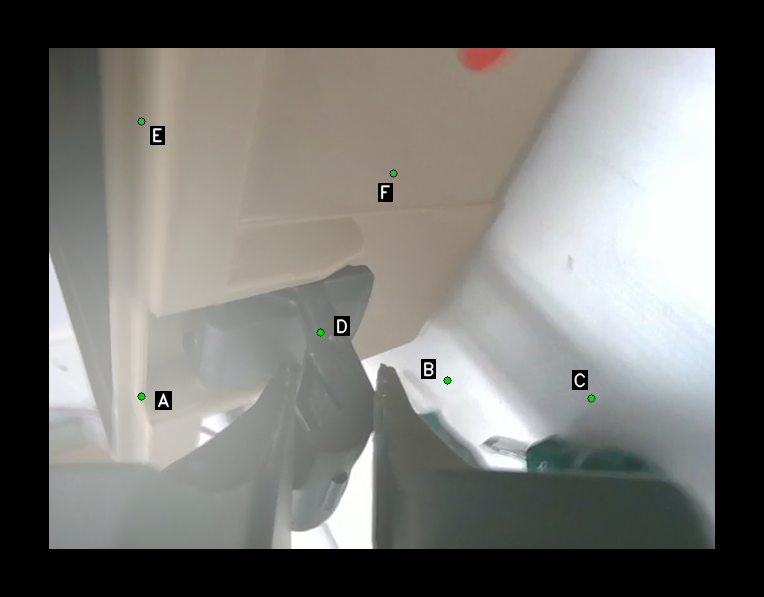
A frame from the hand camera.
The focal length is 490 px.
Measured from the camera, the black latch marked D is 14.4 cm away.
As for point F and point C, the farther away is point C.
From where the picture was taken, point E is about 9.8 cm away.
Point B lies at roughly 28.8 cm from the camera.
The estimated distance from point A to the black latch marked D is 6.5 cm.
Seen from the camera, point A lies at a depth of 15.4 cm.
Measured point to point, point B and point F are 15.3 cm apart.
